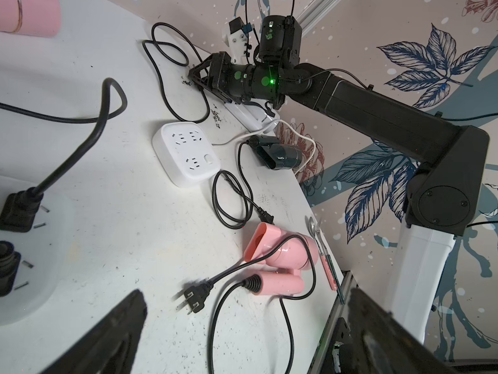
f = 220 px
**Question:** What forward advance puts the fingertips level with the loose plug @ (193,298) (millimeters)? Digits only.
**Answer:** 110

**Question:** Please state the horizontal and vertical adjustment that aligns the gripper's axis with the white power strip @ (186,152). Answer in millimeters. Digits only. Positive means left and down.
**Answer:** 91, 34

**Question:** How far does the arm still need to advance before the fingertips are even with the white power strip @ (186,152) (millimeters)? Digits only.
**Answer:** 254

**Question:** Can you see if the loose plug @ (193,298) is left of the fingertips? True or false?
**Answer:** True.

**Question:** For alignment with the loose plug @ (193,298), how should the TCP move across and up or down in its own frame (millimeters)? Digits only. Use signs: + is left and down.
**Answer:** 63, 154

